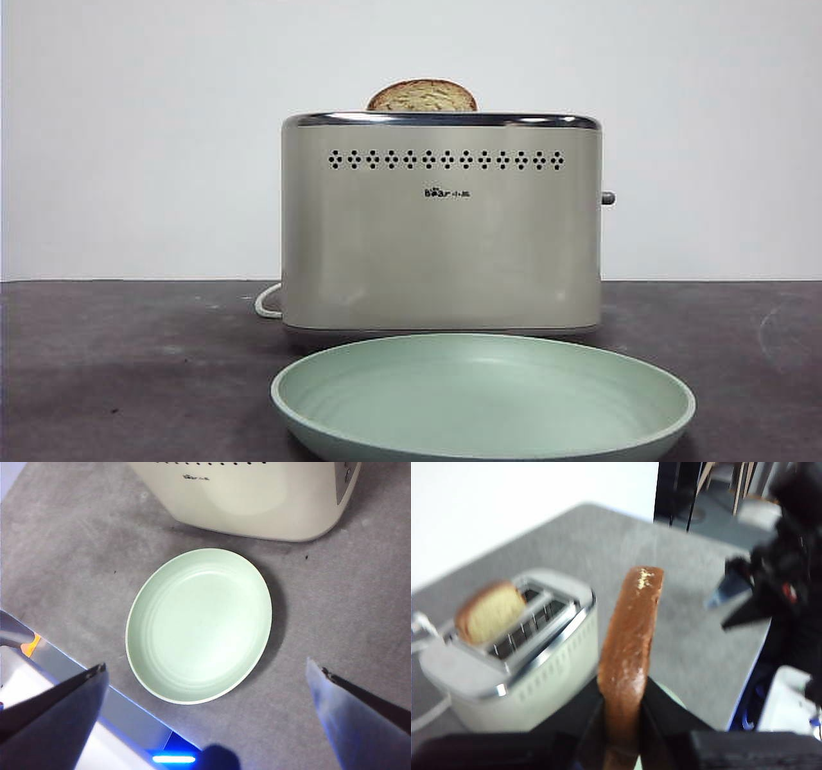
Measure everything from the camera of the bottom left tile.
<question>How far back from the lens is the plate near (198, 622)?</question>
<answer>37.0cm</answer>
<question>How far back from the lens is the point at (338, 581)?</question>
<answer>32.1cm</answer>
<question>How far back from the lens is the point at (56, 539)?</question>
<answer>56.5cm</answer>
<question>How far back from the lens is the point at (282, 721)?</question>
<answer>30.0cm</answer>
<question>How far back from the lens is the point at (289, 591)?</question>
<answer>34.0cm</answer>
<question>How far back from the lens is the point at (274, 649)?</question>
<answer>32.5cm</answer>
